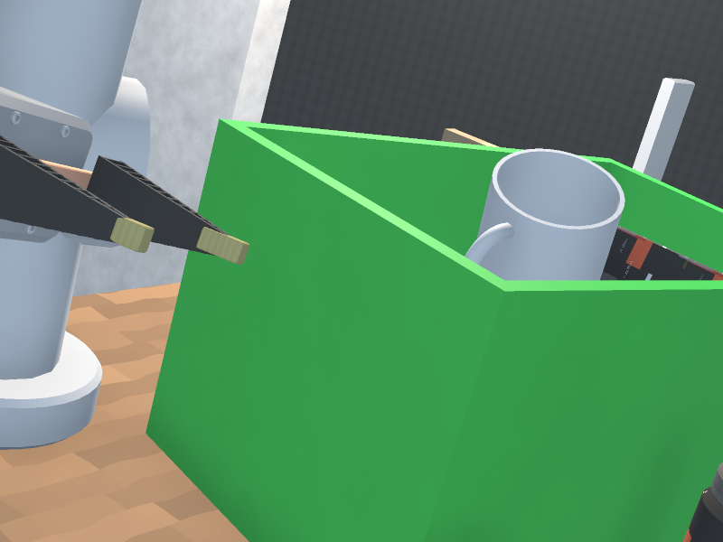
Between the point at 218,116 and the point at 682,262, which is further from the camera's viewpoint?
the point at 218,116

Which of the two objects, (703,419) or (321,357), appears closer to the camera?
(321,357)

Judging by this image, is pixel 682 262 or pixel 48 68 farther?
pixel 682 262

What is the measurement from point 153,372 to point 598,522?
1.190 ft

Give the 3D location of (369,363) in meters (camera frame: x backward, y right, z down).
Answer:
(-0.637, 0.004, 0.049)

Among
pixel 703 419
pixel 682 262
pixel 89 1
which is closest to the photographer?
pixel 89 1

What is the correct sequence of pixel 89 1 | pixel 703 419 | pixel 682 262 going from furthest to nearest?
pixel 682 262, pixel 703 419, pixel 89 1

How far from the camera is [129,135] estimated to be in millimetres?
722

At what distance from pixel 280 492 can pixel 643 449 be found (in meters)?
0.21

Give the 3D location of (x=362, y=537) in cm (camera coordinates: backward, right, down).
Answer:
(-64.0, 0.1, 14.1)

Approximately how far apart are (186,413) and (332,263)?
0.17 m

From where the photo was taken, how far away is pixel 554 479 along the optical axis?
25.68 inches

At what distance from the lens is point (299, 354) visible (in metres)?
0.68

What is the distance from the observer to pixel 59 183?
0.41 meters

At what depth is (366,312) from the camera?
0.64 m

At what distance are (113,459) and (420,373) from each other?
0.26m

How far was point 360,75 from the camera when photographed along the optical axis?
403.0 centimetres

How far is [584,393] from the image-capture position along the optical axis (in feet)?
2.09

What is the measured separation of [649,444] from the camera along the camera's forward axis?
69.8 cm

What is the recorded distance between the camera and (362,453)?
64.0 cm

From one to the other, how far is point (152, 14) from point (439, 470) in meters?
2.08

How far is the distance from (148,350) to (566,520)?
39.1cm

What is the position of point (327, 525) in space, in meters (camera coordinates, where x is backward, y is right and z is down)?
(-0.663, -0.018, 0.139)
